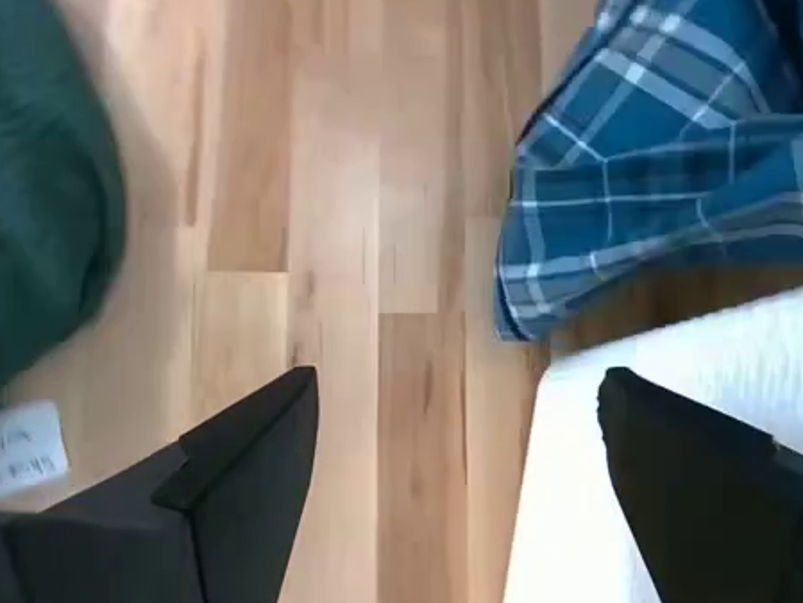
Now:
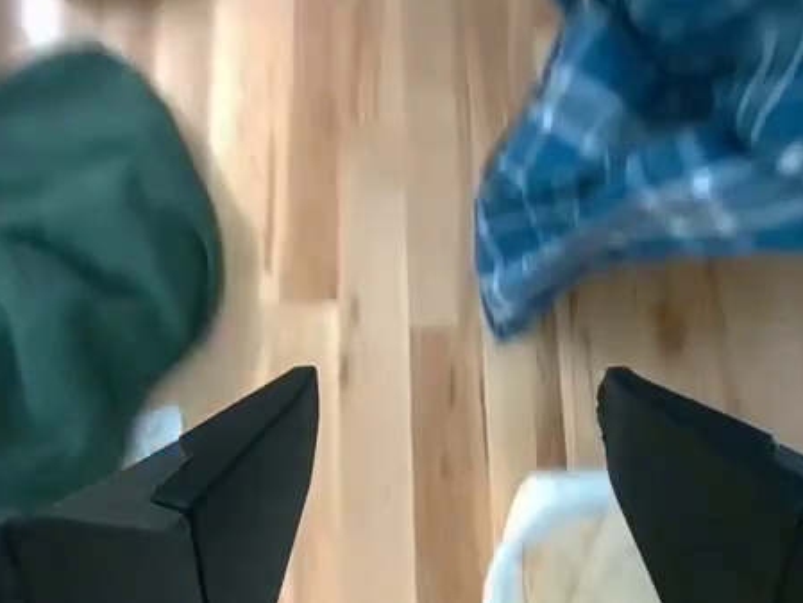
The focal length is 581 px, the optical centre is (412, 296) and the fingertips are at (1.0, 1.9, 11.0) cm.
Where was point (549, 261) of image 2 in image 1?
[627, 258]
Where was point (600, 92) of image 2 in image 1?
[719, 51]
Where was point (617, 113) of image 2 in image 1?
[745, 81]
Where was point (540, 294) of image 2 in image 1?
[585, 293]
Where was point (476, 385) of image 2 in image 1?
[457, 386]
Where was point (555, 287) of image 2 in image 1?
[603, 285]
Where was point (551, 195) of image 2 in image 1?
[645, 174]
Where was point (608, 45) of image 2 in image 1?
out of view
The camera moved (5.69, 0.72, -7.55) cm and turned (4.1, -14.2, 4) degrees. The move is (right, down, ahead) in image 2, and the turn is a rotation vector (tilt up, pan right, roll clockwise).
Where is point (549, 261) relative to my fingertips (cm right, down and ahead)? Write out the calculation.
In image 1: (627, 258)
Lens distortion: small
With the camera's turn undone = (627, 258) rotated by (-4.1, 14.2, -4) degrees = (808, 275)
Shift in x = 808 - 549 = 259 px
Pixels from centre = 808 - 412 = 396 px
Depth = (focal length · move right - pixels from centre · move ahead) / shift = (581 · 5.69 - 396 · (-7.55)) / 259 = (3305.89 - (-2989.8)) / 259 = 6295.69 / 259 = 24.3 cm
Right of the camera = (x - centre x) · depth / focal length = (549 - 412) · 24.3 / 581 = 5.7 cm
Down from the camera = (y - centre y) · depth / focal length = (261 - 296) · 24.3 / 581 = -1.5 cm
From the fingertips = (right, down, depth) - fingertips = (5.7, -1.5, 24.3) - (1.0, 1.9, 11.0) = (4.7, -3.4, 13.3) cm
Between the fingers? no
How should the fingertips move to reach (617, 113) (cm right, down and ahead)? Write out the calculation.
In image 1: (745, 81)
Lens distortion: small
With the camera's turn undone = (745, 81) rotated by (-4.1, 14.2, -4) degrees = (940, 58)
Shift in x = 940 - 617 = 323 px
Pixels from centre = 940 - 412 = 528 px
Depth = (focal length · move right - pixels from centre · move ahead) / shift = (581 · 5.69 - 528 · (-7.55)) / 323 = (3305.89 - (-3986.4)) / 323 = 7292.29 / 323 = 22.6 cm
Right of the camera = (x - centre x) · depth / focal length = (617 - 412) · 22.6 / 581 = 8.0 cm
Down from the camera = (y - centre y) · depth / focal length = (113 - 296) · 22.6 / 581 = -7.1 cm
From the fingertips = (right, down, depth) - fingertips = (8.0, -7.1, 22.6) - (1.0, 1.9, 11.0) = (7.0, -9.0, 11.6) cm
Between the fingers? no
